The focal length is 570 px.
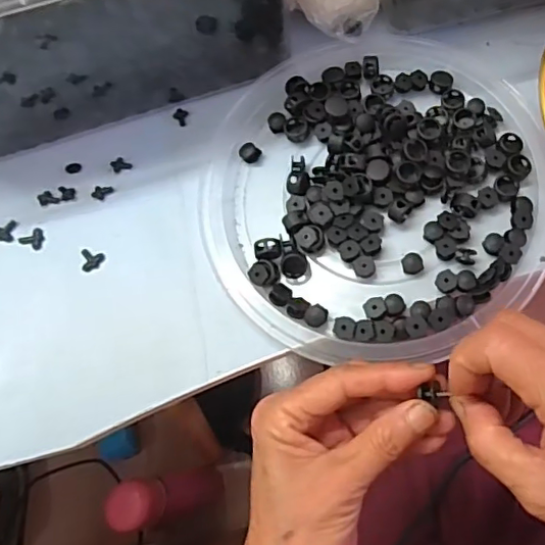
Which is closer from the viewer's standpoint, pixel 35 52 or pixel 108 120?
pixel 35 52

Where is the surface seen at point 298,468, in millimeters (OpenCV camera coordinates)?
(14, 85, 269)

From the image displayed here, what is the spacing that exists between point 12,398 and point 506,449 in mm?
297

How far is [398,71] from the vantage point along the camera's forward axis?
15.63 inches

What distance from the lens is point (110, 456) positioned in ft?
3.576

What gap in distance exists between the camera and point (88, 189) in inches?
16.91

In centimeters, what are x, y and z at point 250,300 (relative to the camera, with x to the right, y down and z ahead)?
(-1.1, 1.5, 36.8)

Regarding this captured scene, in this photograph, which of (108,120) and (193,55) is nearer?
(193,55)

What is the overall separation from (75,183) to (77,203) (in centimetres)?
1.6

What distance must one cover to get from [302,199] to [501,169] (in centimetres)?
13.6

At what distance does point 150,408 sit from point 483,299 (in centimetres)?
21.4

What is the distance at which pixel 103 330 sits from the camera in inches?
15.71

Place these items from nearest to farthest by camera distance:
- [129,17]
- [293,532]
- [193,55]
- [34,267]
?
[293,532] < [129,17] < [193,55] < [34,267]

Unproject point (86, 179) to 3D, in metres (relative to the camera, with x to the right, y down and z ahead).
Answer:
(-0.127, -0.070, 0.430)

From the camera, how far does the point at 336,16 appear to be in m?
0.374

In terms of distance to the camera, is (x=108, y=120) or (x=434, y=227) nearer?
(x=434, y=227)

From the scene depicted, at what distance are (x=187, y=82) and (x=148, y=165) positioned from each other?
0.217ft

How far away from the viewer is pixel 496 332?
0.218m

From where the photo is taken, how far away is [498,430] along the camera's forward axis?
23.6cm

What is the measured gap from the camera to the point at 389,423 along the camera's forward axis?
266 millimetres

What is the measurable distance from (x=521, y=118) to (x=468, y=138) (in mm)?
40

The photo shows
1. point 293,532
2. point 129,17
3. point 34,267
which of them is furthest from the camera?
point 34,267

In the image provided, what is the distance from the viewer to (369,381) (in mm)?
270
